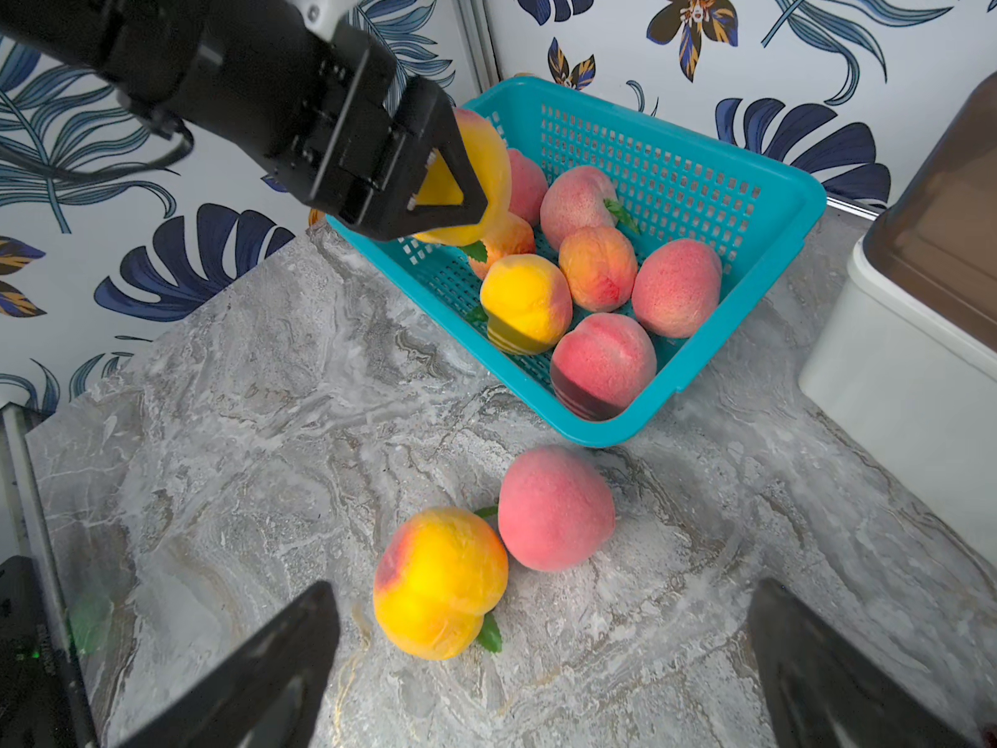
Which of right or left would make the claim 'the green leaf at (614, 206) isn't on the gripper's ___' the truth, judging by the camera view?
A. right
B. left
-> B
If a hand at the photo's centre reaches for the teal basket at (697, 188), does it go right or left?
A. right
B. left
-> A
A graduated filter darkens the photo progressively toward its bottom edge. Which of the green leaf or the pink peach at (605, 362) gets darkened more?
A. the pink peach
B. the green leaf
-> A
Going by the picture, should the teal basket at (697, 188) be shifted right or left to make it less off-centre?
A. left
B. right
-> A
